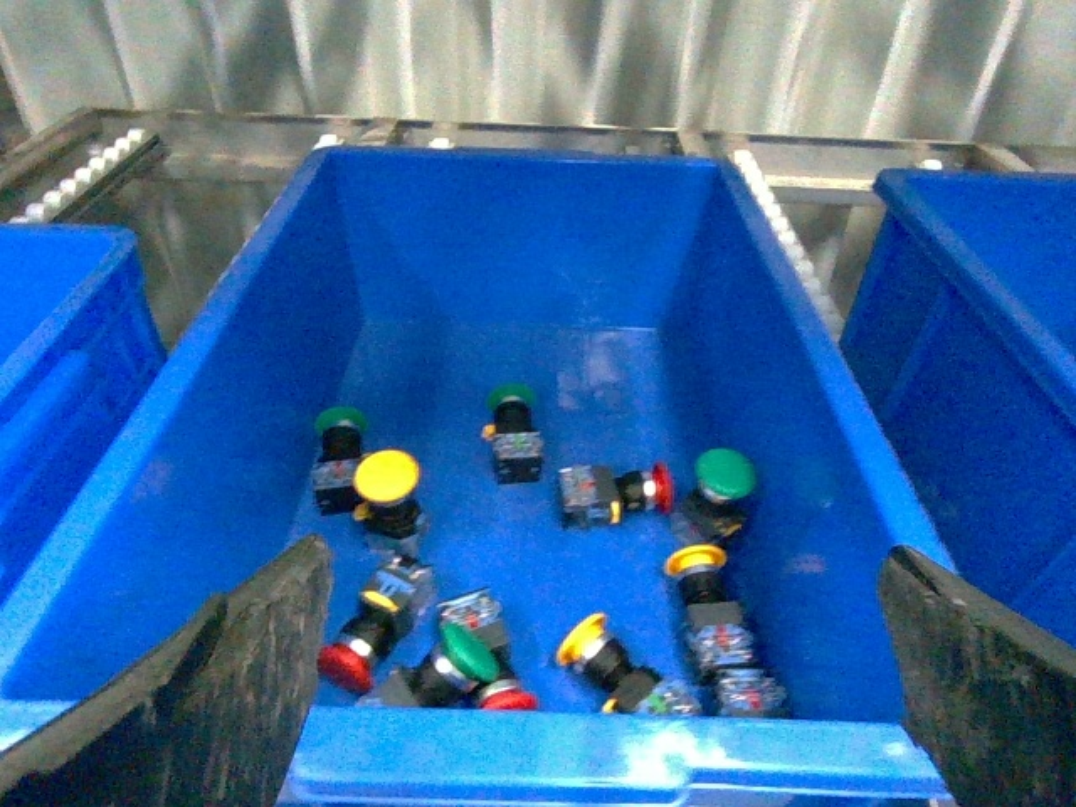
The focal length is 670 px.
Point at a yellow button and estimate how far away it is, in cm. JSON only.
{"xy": [389, 478], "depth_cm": 42.7}
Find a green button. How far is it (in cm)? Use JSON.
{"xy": [471, 654], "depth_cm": 34.1}
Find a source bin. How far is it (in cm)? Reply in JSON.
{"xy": [505, 767], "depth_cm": 19.6}
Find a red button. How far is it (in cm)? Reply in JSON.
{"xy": [343, 668], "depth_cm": 34.9}
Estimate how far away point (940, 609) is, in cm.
8.6
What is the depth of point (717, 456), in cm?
43.6
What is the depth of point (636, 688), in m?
0.348
